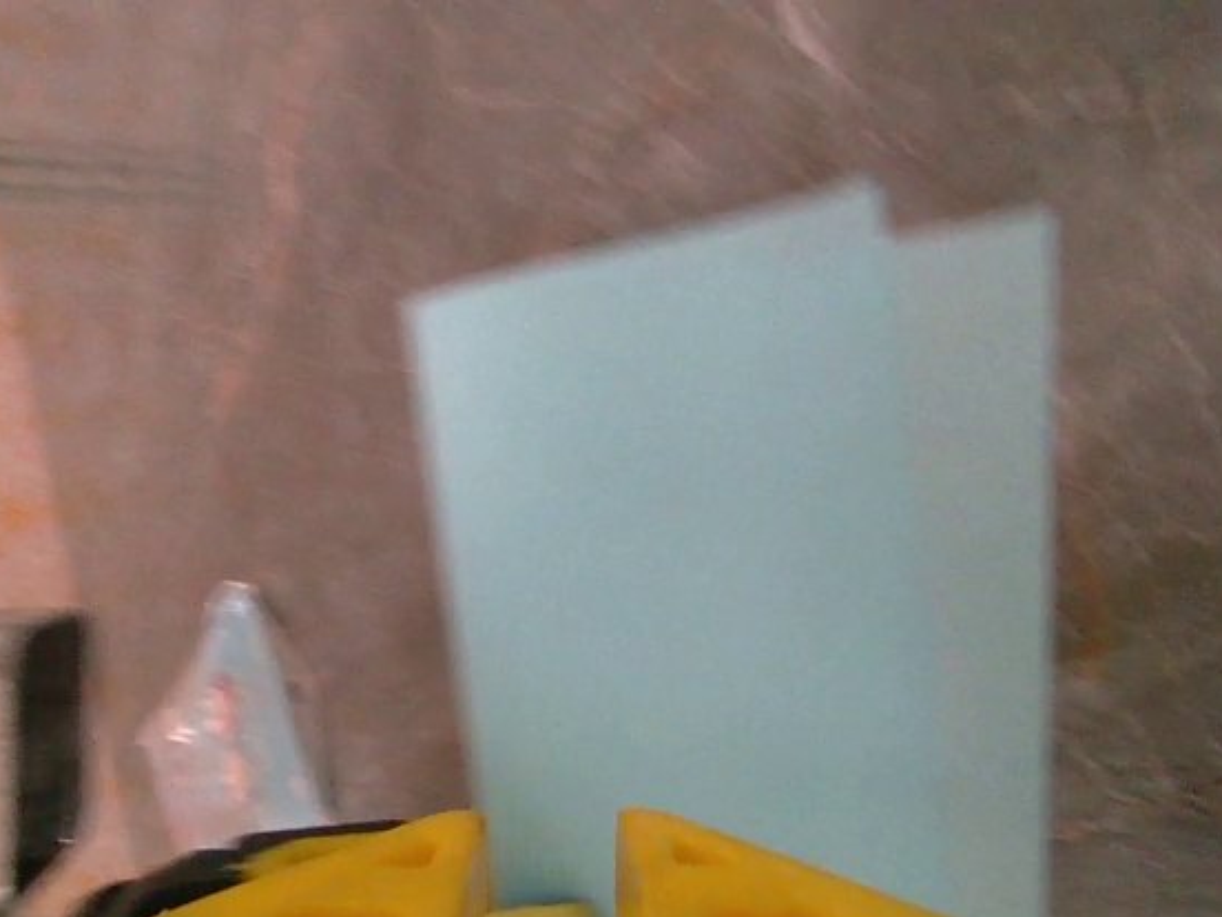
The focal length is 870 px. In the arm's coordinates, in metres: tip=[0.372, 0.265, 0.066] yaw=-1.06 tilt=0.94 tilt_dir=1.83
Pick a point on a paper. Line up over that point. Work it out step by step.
Paper: pixel (720, 554)
Going straight down, the gripper lands at: (824, 724)
Offset right in the picture ≈ -0.020 m
Offset up in the picture ≈ 0.020 m
Picture right, in the arm's axes = (cos(yaw), sin(yaw)) = (cos(-1.06), sin(-1.06)) = (0.489, -0.872)
Picture up, in the arm's axes = (-sin(yaw), cos(yaw)) = (0.872, 0.489)
Move = offset right · picture right + offset up · picture up = -0.020 · (0.489, -0.872) + 0.020 · (0.872, 0.489) = (0.008, 0.027) m
Goal = tip + move = (0.372, 0.265) + (0.008, 0.027) = (0.380, 0.292) m
Length of the move = √(0.008² + 0.027²) = 0.028 m
Lined up already (within 0.02 m)? 0.028 ≥ 0.02, so no
